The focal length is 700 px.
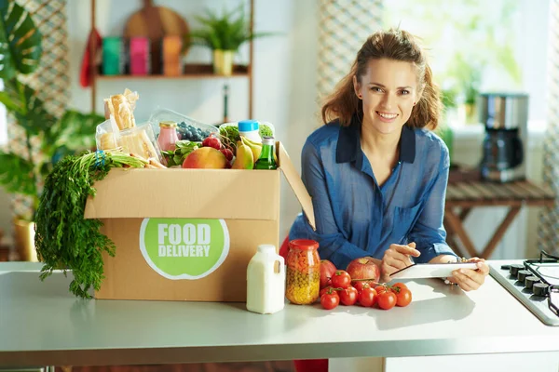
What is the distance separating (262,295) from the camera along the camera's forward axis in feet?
5.28

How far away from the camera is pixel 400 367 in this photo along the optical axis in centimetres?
155

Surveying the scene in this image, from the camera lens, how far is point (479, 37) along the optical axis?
4.93 metres

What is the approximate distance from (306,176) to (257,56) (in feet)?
8.81

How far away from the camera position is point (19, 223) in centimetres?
413

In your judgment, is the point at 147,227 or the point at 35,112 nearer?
the point at 147,227

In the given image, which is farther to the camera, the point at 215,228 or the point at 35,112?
the point at 35,112

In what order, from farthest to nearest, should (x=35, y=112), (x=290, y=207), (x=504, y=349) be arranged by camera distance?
(x=290, y=207), (x=35, y=112), (x=504, y=349)

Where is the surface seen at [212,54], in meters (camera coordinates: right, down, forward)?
(-0.42, -0.83, 4.43)

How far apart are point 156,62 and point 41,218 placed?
3.03m

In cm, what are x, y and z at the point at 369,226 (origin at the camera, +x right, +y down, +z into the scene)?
(28, 13, 223)

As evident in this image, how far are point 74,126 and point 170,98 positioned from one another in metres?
0.88

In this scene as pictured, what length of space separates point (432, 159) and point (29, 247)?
276 centimetres

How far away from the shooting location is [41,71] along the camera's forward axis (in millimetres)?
4430

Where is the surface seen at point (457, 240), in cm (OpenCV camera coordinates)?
(120, 37, 474)

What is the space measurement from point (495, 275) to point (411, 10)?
11.0 feet

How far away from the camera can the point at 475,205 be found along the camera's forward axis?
3924mm

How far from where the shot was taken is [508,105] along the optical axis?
4133mm

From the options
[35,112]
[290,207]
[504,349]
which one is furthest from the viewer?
[290,207]

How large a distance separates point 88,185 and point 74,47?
10.4 feet

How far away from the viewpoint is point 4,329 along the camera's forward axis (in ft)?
5.03

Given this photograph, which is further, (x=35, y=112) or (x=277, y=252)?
(x=35, y=112)

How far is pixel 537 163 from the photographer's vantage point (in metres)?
4.75
